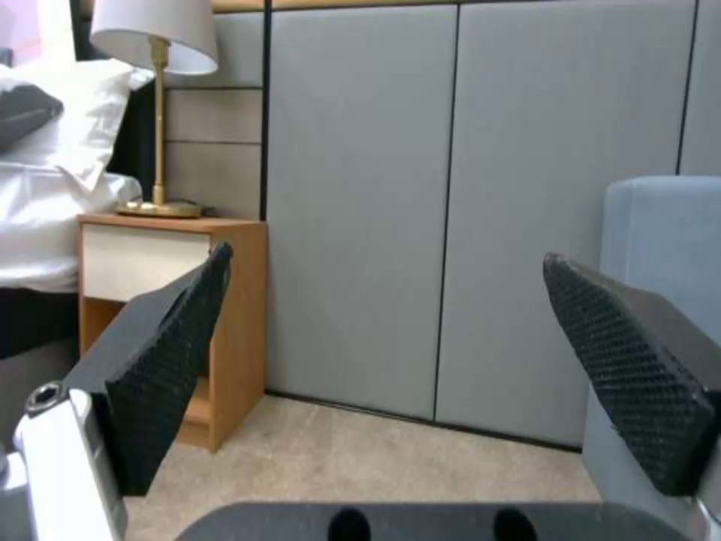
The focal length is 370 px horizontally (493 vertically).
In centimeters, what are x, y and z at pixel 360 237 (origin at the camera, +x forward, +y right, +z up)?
(105.6, -0.9, 7.5)

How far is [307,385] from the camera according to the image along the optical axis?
1.136m

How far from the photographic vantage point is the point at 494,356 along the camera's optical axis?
1.003 metres

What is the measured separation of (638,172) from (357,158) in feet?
2.292

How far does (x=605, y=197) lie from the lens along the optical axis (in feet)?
2.938

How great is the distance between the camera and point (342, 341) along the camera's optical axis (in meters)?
1.098

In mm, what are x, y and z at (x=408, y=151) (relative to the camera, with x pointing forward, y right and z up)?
(1002, 124, 248)

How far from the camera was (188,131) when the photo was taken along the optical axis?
1127mm

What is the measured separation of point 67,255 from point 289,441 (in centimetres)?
64.4

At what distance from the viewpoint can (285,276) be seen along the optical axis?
1.116 meters

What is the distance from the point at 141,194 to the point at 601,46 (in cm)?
129.7

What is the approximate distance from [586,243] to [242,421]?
0.974 meters

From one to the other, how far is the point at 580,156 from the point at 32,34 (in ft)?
5.327

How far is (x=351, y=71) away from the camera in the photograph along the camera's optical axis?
101.6 centimetres

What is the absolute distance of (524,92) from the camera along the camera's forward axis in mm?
925

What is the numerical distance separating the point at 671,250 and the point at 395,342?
2.118 feet

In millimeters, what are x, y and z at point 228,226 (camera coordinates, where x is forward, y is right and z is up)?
(895, -328, 85)

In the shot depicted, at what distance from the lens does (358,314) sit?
1079 millimetres
